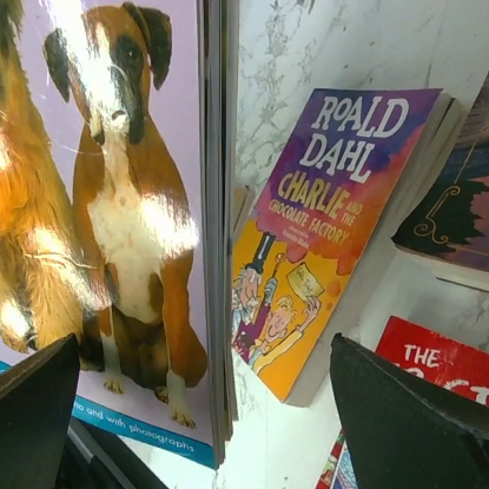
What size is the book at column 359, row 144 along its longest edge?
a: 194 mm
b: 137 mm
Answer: a: 194 mm
